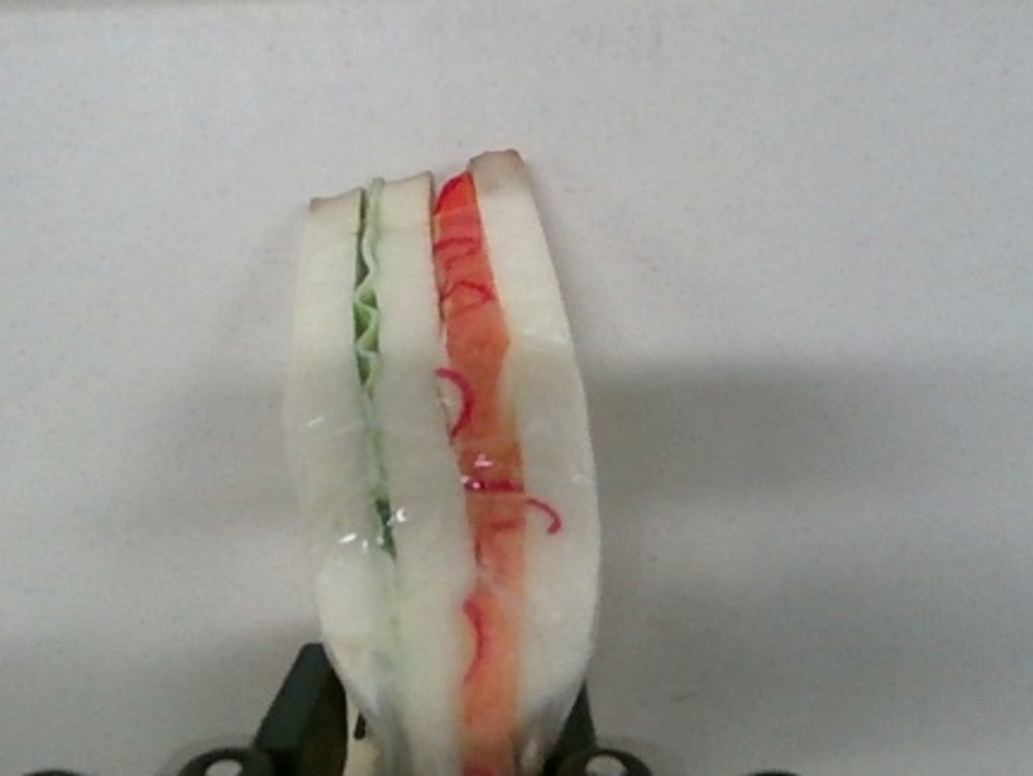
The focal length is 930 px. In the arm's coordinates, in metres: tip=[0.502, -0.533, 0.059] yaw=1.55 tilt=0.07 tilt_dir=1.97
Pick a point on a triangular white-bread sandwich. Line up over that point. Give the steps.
Triangular white-bread sandwich: pixel (443, 529)
Going straight down, the gripper lands at: (444, 692)
Error right in the picture: about 0.000 m
Error up in the picture: about 0.036 m
Picture right, in the arm's axes = (cos(yaw), sin(yaw)) = (cos(1.55), sin(1.55)) = (0.021, 1.000)
Picture up, in the arm's axes = (-sin(yaw), cos(yaw)) = (-1.000, 0.021)
Move = error right * picture right + error up * picture up = 0.000 * (0.021, 1.000) + 0.036 * (-1.000, 0.021) = (-0.036, 0.001) m
Target = tip + move = (0.502, -0.533) + (-0.036, 0.001) = (0.466, -0.532) m
Distance to move = sqrt((-0.036)^2 + 0.001^2) = 0.036 m
Lined up before the move (within 0.02 m)? 0.036 >= 0.02, so no
